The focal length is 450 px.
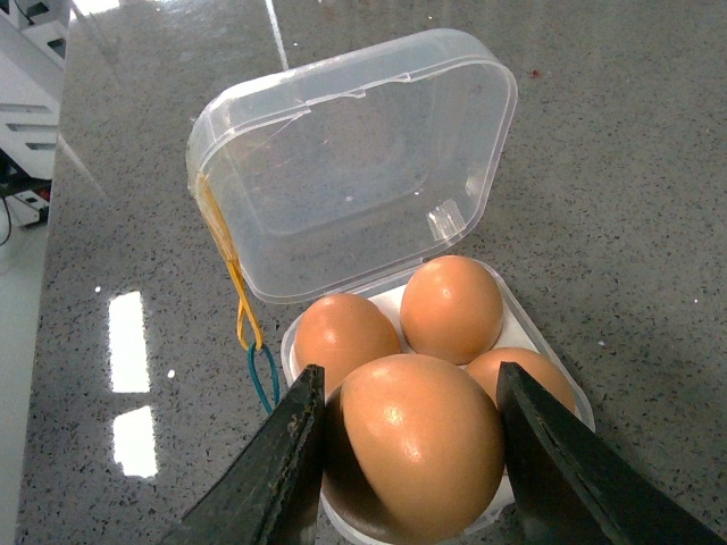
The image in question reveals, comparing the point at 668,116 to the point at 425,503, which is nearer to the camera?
the point at 425,503

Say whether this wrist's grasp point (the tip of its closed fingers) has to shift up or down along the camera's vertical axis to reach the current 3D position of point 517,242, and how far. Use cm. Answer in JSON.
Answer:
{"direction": "up", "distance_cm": 4.3}

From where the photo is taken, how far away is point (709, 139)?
287 millimetres

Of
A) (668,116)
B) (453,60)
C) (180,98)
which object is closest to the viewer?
(453,60)

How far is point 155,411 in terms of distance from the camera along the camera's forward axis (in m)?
0.215

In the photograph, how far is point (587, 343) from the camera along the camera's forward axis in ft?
0.696

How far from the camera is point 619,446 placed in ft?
0.601

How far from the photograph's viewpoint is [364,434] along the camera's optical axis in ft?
0.279

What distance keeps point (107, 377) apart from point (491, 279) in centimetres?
19.5

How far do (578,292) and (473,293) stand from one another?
8.9cm

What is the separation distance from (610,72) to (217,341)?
346 mm

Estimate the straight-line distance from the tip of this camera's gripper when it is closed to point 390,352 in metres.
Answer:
0.070

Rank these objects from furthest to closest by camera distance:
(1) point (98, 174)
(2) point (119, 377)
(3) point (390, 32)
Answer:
(3) point (390, 32), (1) point (98, 174), (2) point (119, 377)

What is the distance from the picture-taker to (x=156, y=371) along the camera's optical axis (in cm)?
22.8

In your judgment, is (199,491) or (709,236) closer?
(199,491)

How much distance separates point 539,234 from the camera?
0.256 meters

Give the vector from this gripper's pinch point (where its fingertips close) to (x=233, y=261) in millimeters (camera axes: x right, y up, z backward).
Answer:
(-52, 28, -53)

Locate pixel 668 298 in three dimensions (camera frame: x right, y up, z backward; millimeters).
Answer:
(150, -10, -221)

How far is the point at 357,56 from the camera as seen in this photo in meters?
0.119

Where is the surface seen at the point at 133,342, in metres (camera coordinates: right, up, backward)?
(-0.124, -0.034, -0.241)

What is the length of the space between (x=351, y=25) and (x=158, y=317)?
13.59 inches

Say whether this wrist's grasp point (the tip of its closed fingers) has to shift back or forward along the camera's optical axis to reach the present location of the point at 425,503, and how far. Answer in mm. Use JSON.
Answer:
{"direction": "back", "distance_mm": 21}

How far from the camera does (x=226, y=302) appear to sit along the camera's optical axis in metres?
0.249

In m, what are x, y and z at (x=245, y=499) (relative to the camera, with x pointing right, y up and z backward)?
(-0.017, -0.031, -0.063)

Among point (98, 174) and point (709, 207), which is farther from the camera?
point (98, 174)

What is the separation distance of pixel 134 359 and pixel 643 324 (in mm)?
255
